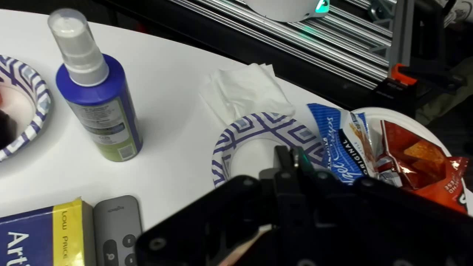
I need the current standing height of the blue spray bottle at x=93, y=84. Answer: 0.188 m.
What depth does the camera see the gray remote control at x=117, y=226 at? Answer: 0.290 m.
